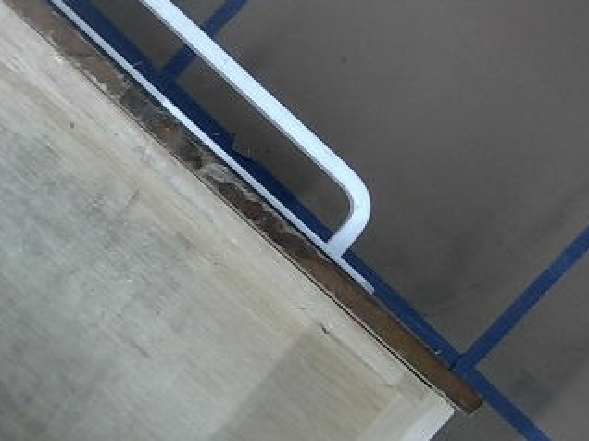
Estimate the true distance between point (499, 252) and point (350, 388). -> Approximately 0.159 m
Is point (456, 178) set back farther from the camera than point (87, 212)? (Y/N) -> Y
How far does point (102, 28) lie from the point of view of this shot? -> Approximately 0.506 m
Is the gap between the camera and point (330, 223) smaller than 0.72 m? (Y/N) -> Y
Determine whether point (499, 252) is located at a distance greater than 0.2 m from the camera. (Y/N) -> Y
